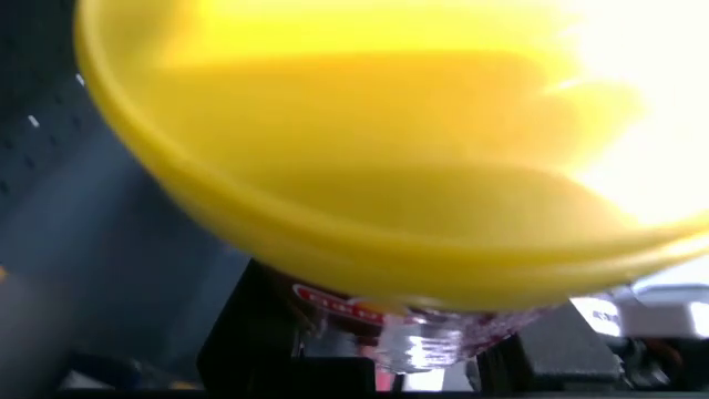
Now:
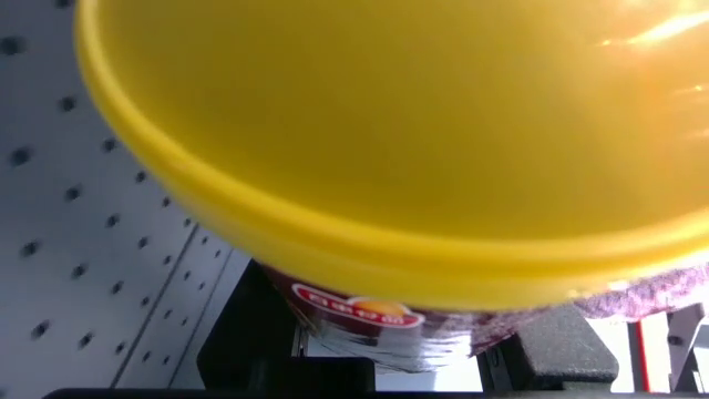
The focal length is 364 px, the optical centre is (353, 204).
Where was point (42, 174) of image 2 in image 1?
out of view
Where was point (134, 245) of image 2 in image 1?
[0, 35]
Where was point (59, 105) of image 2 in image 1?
out of view
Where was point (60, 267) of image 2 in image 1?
out of view
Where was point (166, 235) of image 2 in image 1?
[37, 47]
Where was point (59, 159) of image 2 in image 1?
out of view
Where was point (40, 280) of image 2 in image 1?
out of view
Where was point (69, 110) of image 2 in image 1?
out of view
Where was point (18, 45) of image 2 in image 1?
out of view
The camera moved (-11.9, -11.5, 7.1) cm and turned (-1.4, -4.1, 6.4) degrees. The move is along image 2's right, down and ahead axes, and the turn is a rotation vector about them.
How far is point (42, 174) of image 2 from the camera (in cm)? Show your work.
Same point in image 1: out of view, so can't triangulate
Depth by eye ≈ 13.5 cm
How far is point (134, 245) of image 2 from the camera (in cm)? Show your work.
Same point in image 1: (0, 35)
Lens distortion: small
Without the rotation = (0, 35) rotated by (1.4, 4.1, -6.4) degrees = (28, 72)
Shift in y = 72 - 245 = -173 px
Pixels from centre = 72 - 204 = -132 px
Depth = (focal length × move down - pixels from centre × move ahead) / shift = (364 × (-11.5) - (-132) × 7.1) / (-173) = (-4186 - (-937.2)) / (-173) = -3248.8 / (-173) = 18.8 cm
